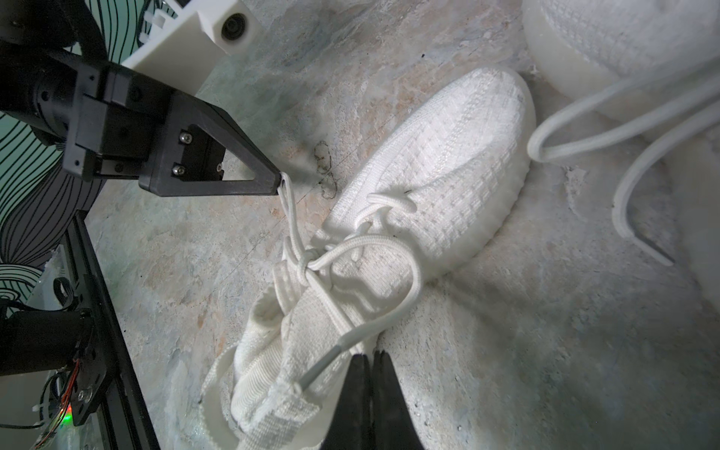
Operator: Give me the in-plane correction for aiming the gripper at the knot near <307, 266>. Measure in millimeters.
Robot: left by 31; up by 10
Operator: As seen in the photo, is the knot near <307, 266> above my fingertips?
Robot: yes
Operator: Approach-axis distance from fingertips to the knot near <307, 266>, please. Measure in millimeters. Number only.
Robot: 45
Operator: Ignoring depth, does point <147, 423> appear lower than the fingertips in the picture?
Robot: yes
